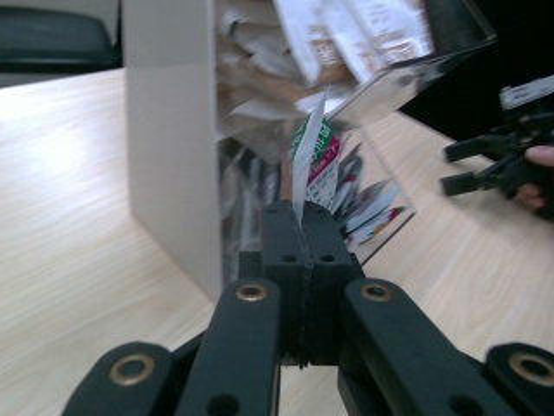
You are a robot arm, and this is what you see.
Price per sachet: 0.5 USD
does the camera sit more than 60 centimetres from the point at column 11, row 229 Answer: No.
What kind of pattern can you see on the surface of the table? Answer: The table has a light wood-grain pattern.
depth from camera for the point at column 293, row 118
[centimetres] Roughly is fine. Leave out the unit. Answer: 18
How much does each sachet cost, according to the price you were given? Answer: Each sachet costs 0.5 USD.
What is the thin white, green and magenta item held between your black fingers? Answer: It looks like a small paper packet or sachet.
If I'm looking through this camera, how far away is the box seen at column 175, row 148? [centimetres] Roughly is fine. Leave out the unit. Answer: 24
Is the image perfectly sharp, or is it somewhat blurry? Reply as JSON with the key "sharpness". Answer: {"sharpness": "somewhat blurry"}
